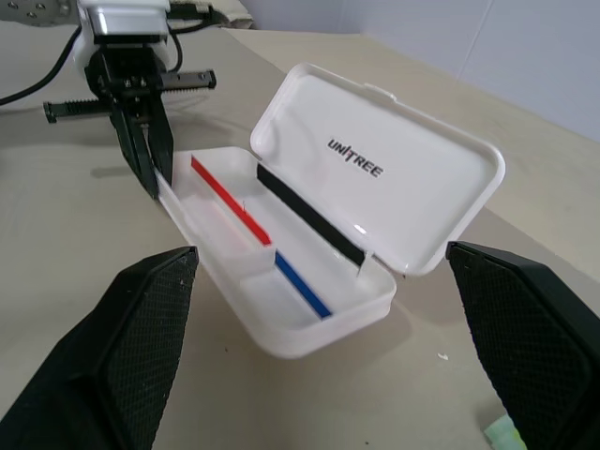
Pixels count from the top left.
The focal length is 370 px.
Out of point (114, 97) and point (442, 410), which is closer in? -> point (442, 410)
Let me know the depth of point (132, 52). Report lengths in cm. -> 25
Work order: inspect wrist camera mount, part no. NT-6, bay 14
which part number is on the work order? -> NT-6
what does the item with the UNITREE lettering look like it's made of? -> It looks like smooth, hard white plastic.
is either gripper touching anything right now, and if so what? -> The gripper at the upper left is pinching the edge of the open white case, and the near jaws aren't clearly holding anything.
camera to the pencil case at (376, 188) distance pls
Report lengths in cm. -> 25
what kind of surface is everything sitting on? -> a plain beige-grey tabletop
